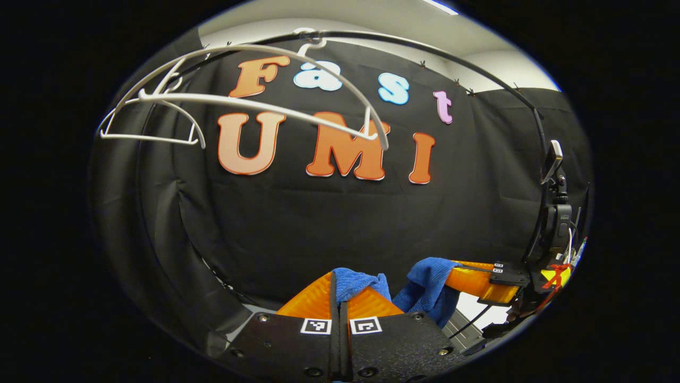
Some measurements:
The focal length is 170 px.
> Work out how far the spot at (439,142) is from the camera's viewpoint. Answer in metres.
~0.731 m.
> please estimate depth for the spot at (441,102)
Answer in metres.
~0.691 m.
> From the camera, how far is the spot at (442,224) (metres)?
~0.781 m.
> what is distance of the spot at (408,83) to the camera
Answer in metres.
~0.667 m.
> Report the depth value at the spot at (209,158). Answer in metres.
~0.611 m.
